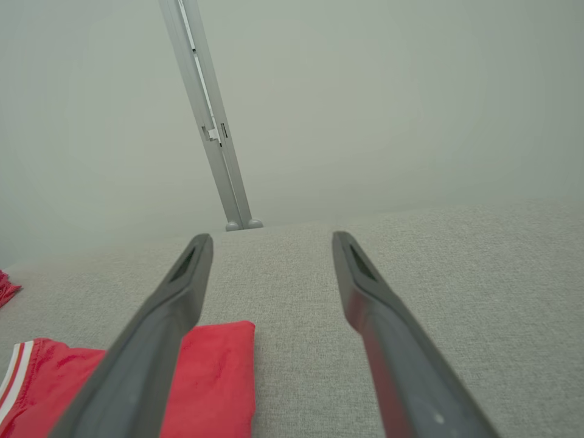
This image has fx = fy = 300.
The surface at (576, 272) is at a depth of 296 millimeters.
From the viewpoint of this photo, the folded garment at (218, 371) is 220 millimeters away.
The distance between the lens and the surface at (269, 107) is 683 millimeters.
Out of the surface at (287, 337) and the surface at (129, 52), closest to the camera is the surface at (287, 337).
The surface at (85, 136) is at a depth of 751 millimeters.
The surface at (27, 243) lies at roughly 941 millimeters from the camera.
